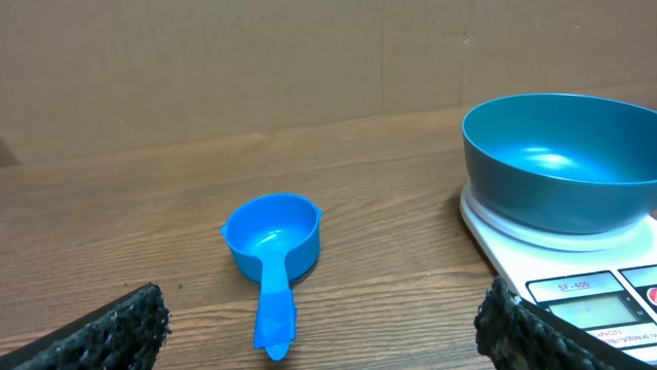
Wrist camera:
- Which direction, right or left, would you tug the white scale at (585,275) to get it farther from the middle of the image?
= right
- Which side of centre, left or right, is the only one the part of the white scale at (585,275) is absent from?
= left
